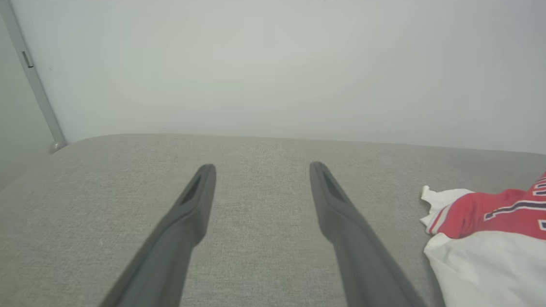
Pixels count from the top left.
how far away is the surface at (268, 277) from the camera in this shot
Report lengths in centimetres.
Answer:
21.4 centimetres.
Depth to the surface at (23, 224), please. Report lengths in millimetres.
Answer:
251 millimetres.
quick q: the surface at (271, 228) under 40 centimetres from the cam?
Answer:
Yes.
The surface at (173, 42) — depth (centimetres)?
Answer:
52.5 centimetres.
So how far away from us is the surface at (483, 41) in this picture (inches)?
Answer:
20.9 inches.
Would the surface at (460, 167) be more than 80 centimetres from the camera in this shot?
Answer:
No.
